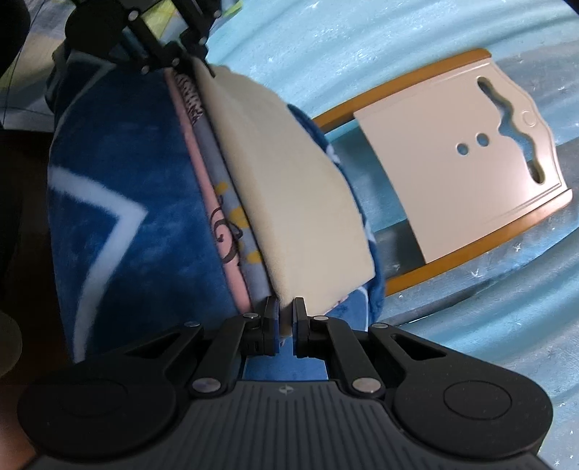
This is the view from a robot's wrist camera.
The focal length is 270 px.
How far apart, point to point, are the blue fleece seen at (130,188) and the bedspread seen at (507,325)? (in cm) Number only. 55.6
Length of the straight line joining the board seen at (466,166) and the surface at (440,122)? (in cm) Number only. 9.3
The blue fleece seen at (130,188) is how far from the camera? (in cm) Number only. 14.9
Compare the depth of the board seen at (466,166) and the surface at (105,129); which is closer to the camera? surface at (105,129)
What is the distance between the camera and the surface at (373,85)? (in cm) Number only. 45.0
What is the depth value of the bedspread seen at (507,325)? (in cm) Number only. 36.5
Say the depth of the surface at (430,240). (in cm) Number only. 43.0
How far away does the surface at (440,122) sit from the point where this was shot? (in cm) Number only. 41.3
